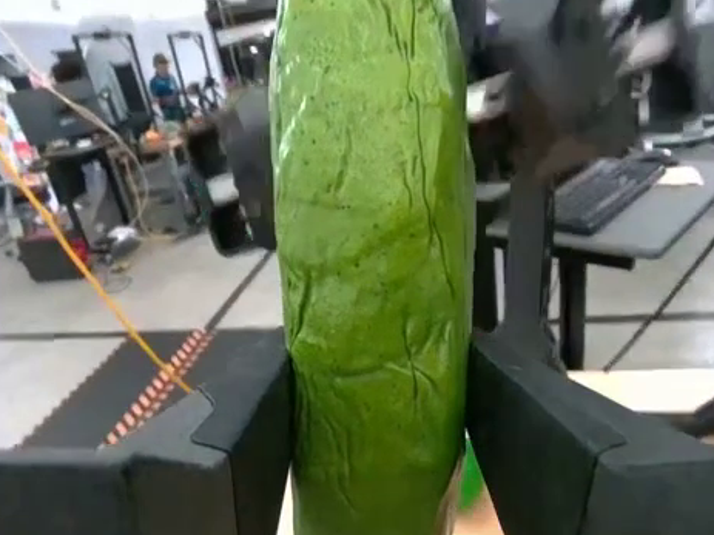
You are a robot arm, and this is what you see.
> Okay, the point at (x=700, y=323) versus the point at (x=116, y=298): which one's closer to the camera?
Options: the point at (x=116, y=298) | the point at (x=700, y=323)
the point at (x=700, y=323)
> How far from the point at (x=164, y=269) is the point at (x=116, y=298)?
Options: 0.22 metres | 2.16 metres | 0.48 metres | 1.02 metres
0.48 metres
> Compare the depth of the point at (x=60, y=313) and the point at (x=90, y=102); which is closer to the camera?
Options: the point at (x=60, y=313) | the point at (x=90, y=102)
the point at (x=60, y=313)
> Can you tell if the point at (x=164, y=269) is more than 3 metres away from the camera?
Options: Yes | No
Yes
